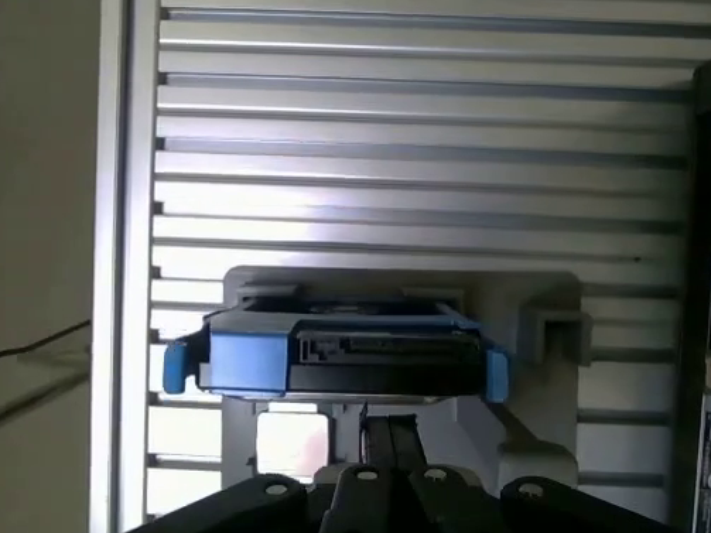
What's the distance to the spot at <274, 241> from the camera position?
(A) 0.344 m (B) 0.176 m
(A) 0.344 m

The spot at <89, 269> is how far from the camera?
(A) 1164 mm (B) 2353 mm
(A) 1164 mm

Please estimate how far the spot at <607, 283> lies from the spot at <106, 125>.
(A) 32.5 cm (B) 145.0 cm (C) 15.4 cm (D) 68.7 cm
(A) 32.5 cm

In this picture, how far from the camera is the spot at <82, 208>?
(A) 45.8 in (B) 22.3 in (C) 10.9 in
(A) 45.8 in

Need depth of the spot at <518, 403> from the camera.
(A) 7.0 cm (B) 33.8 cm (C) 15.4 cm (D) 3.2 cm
(B) 33.8 cm

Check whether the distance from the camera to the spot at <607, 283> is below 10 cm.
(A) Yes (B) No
(B) No

